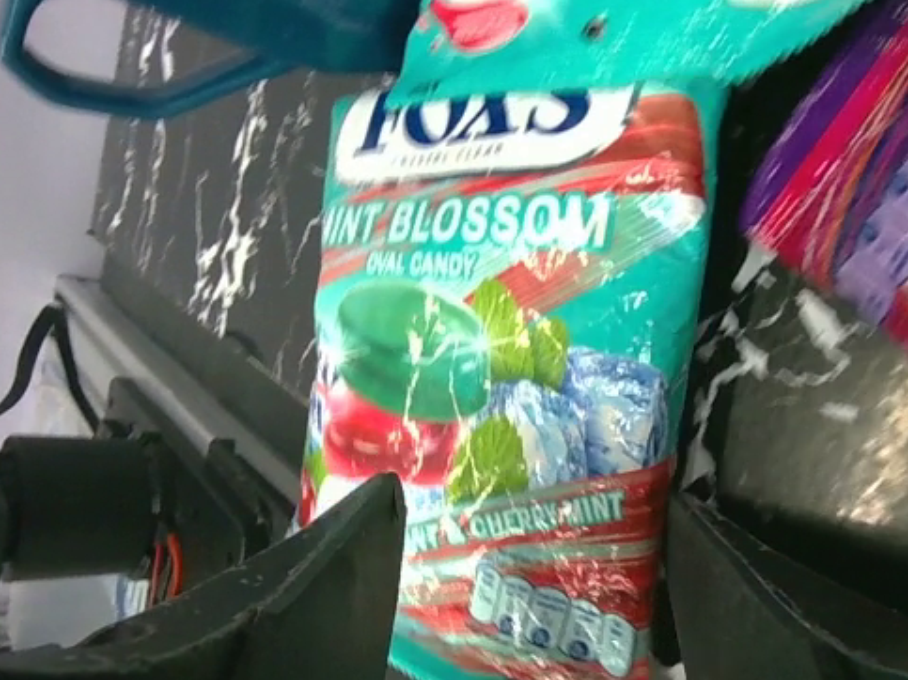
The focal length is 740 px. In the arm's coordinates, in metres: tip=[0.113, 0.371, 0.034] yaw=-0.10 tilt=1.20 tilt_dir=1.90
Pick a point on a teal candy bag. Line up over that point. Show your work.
Teal candy bag: pixel (504, 25)
Spot straight below the gripper: (527, 513)
Gap right in the picture: about 0.000 m
Gap up in the picture: about 0.106 m
Picture right, in the arm's axes = (cos(yaw), sin(yaw)) = (cos(-0.10), sin(-0.10)) = (0.995, -0.100)
Picture up, in the arm's axes = (-sin(yaw), cos(yaw)) = (0.100, 0.995)
Move = gap right * picture right + gap up * picture up = 0.000 * (0.995, -0.100) + 0.106 * (0.100, 0.995) = (0.011, 0.105) m
New position = tip + move = (0.113, 0.371) + (0.011, 0.105) = (0.124, 0.476) m
Length of the move = sqrt(0.011^2 + 0.105^2) = 0.106 m
Lined up already (within 0.02 m)? 0.106 >= 0.02, so no
